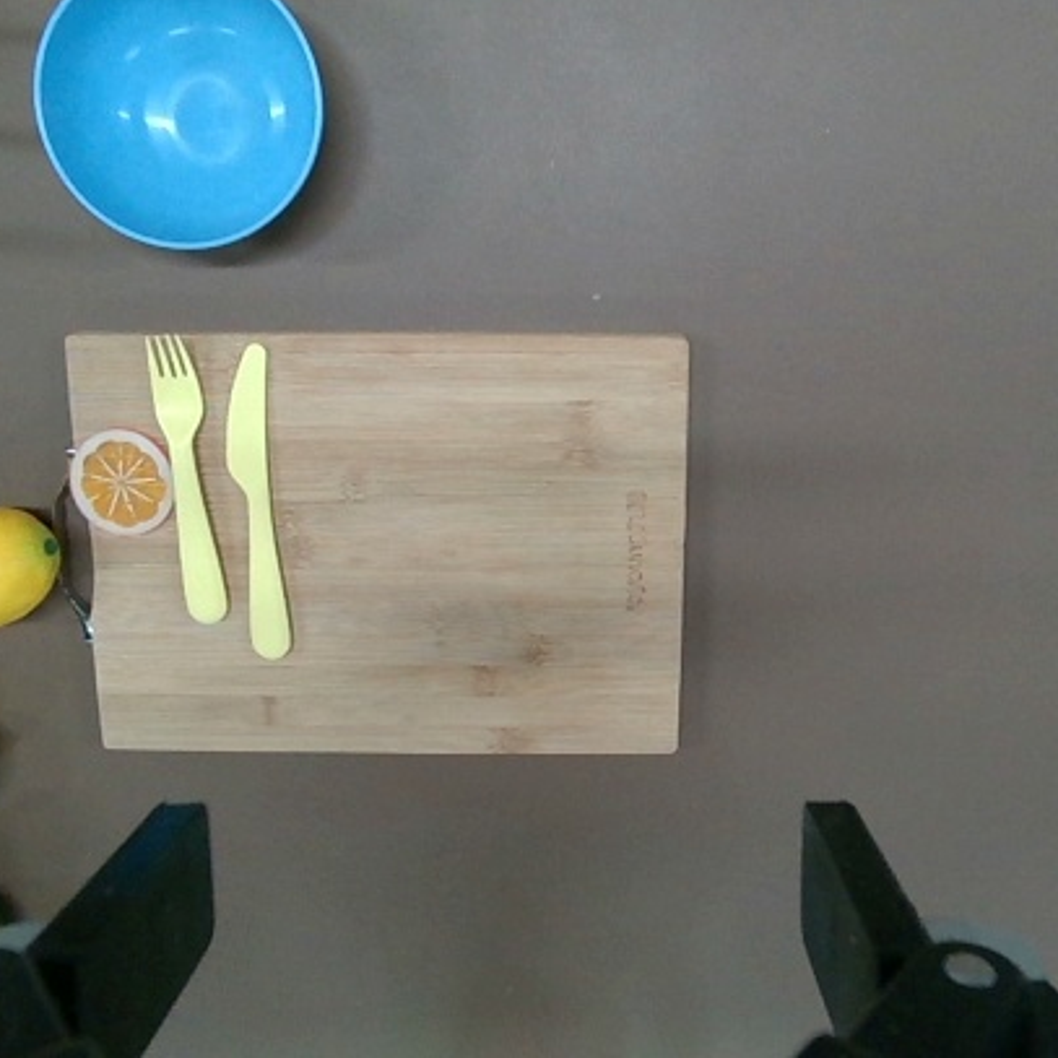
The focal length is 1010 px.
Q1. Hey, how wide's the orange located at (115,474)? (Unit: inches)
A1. 2.1 inches.

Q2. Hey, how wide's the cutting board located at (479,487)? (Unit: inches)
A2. 12.7 inches.

